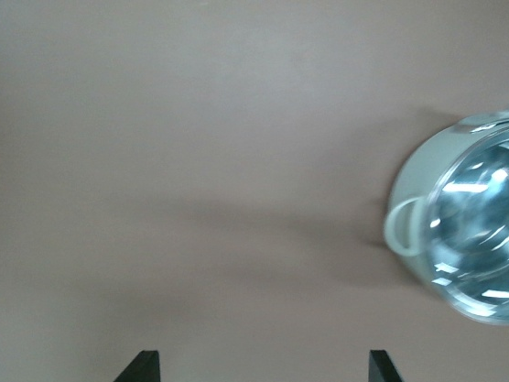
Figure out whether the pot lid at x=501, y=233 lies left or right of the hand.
right
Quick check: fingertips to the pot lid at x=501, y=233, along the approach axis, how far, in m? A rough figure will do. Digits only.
0.30
